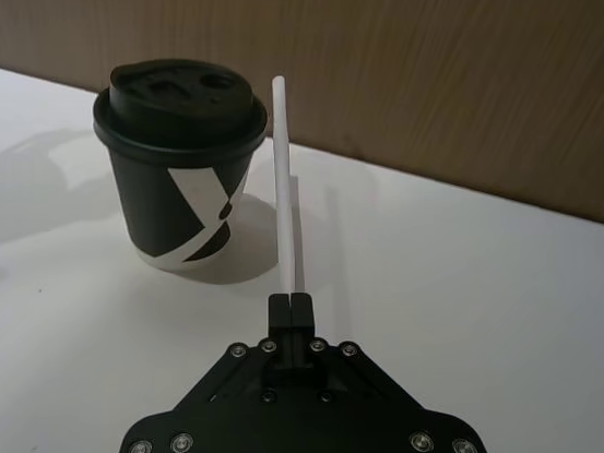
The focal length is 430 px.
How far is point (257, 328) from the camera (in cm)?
23.8
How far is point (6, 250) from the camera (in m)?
0.26
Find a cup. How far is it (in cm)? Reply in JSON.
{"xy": [180, 123], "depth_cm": 19.2}
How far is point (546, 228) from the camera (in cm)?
33.8
